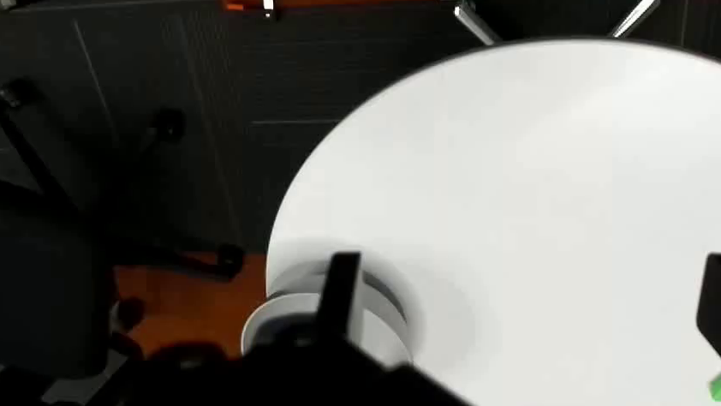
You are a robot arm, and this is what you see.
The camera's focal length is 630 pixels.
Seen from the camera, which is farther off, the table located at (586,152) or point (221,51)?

point (221,51)

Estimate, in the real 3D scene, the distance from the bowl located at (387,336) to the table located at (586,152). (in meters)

0.240 meters

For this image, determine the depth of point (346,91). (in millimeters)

1391 millimeters

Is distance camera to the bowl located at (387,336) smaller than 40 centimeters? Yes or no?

no

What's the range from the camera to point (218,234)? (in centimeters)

168.5 centimeters

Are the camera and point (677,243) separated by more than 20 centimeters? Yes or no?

yes

